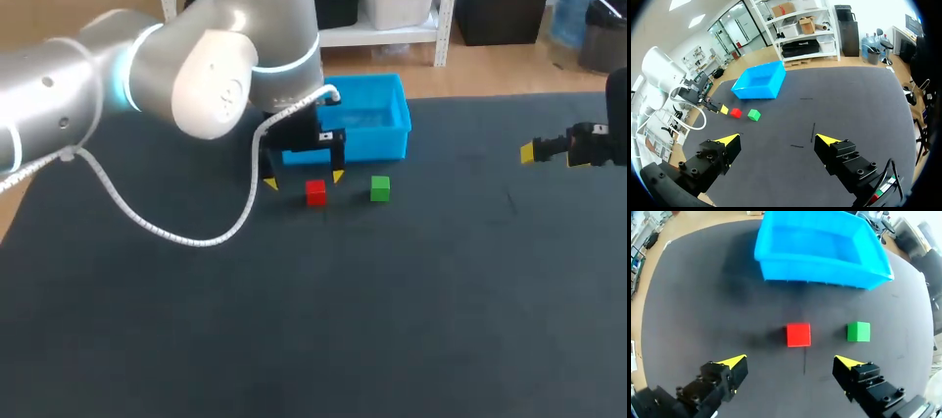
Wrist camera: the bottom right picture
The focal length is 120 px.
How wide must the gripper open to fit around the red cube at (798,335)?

About 3.2 centimeters.

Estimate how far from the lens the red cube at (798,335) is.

The red cube at (798,335) sits about 15.1 centimeters away.

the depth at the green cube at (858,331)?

It's 15.9 centimeters away.

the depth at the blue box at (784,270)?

Depth: 16.2 centimeters.

